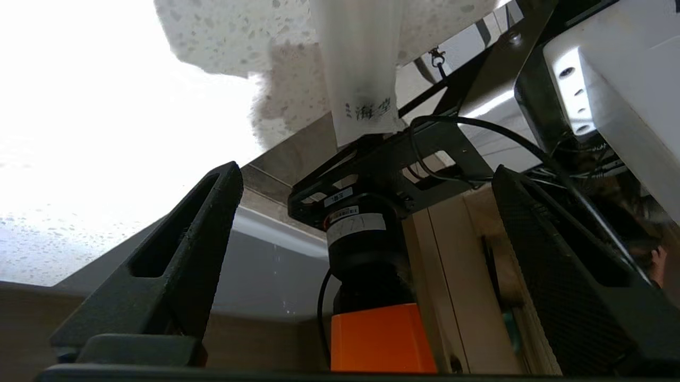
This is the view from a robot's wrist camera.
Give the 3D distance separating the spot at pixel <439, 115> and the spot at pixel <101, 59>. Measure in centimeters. 25.0 centimeters.
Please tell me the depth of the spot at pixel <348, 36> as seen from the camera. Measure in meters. 0.139 meters.
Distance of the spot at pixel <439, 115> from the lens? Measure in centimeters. 30.7 centimeters.
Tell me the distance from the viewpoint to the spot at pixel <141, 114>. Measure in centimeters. 17.2 centimeters.
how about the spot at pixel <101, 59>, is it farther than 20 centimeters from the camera No.
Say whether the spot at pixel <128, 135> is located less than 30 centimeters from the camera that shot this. Yes.
